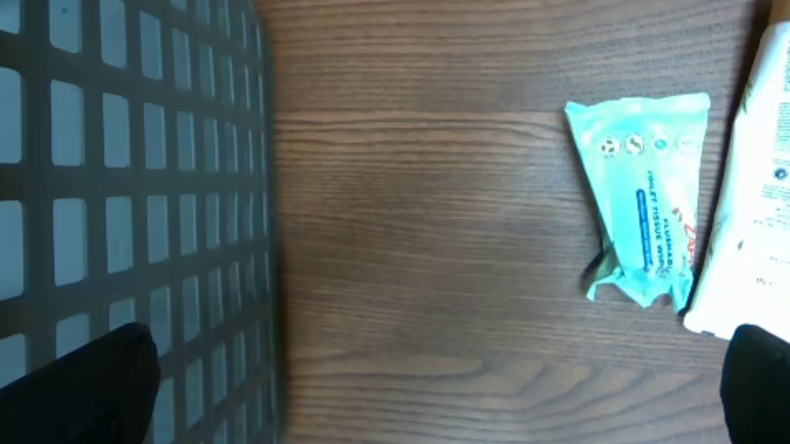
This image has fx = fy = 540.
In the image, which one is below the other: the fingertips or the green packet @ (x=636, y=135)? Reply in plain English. In the image, the fingertips are below the green packet @ (x=636, y=135).
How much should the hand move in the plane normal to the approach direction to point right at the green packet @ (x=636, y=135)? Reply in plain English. It's 0.121 m right and 0.051 m down in the gripper's frame.
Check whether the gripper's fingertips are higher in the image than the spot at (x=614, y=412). Yes.
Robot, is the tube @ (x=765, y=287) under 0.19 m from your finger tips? No
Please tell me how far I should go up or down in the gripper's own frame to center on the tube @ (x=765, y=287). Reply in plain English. The TCP, moving up or down in the gripper's own frame to center on the tube @ (x=765, y=287), needs to go 0.126 m down.
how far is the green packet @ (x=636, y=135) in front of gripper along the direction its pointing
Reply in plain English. 0.220 m.
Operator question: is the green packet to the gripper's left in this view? No
